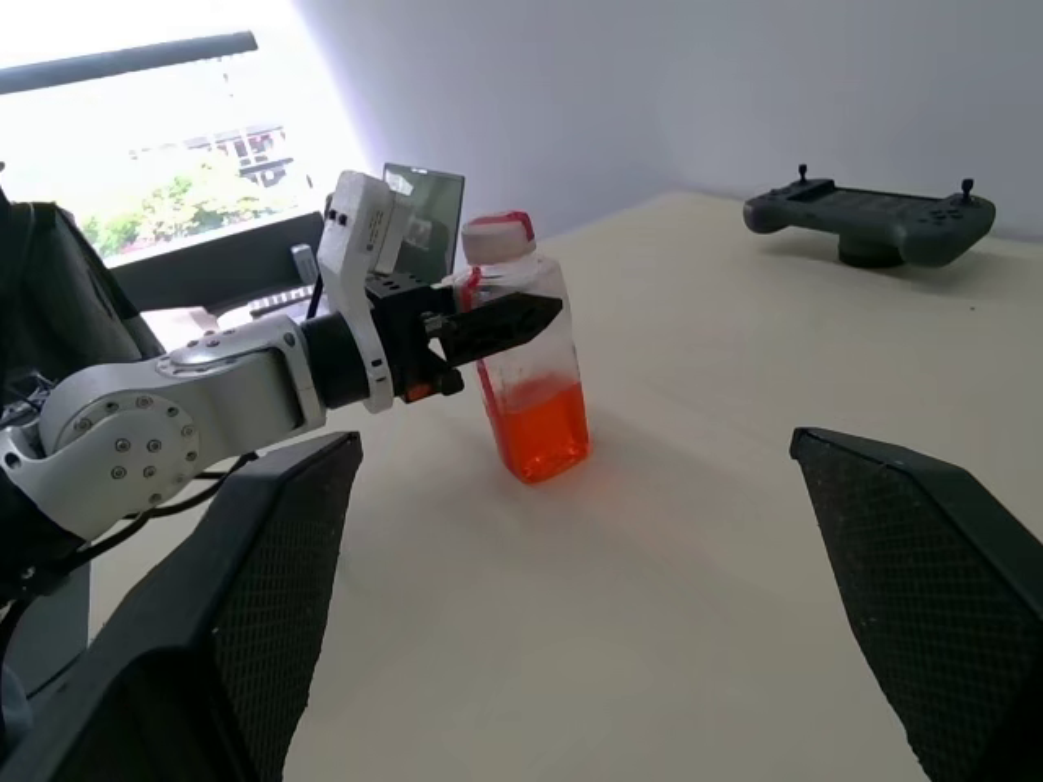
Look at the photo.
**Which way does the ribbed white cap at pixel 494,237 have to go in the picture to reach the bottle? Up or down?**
Down.

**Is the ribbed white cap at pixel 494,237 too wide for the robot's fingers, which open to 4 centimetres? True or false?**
False.

